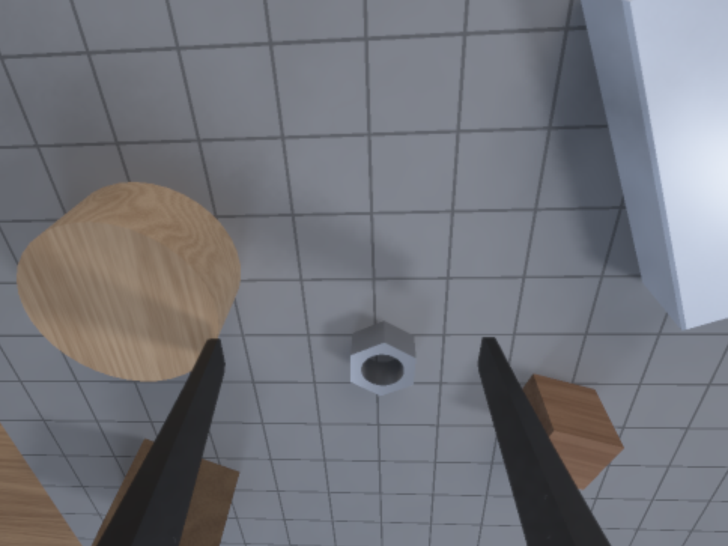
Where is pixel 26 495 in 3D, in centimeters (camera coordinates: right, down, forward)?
(-15.0, 9.9, 21.0)

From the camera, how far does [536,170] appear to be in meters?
0.12

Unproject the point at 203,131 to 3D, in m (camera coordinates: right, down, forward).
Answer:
(-0.039, -0.035, 0.115)

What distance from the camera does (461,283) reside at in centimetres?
13.7

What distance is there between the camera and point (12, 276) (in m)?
0.14

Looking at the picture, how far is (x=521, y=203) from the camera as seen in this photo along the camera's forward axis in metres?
0.12

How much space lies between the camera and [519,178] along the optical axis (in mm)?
119

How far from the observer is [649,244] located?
0.12 metres

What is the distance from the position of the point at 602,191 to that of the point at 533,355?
0.06m

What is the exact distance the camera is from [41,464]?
0.639 feet

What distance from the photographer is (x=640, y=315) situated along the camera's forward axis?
0.465 ft
